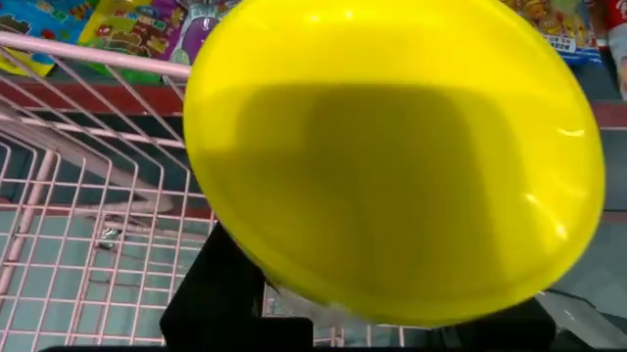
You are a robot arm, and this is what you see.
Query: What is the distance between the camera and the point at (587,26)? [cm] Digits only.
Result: 43.6
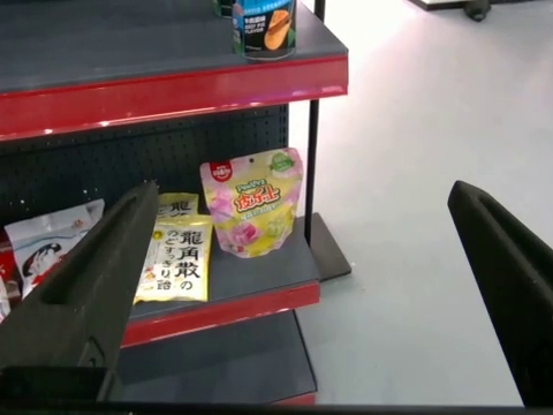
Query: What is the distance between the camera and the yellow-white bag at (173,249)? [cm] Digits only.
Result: 71.7
